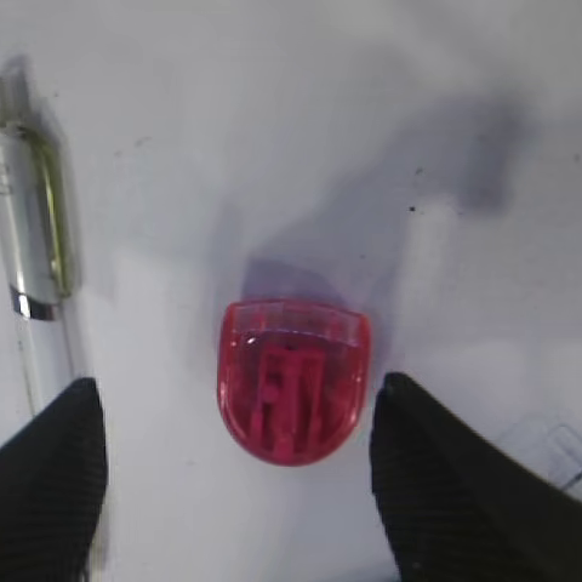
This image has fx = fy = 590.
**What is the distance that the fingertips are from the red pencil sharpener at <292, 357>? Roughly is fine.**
About 27 mm.

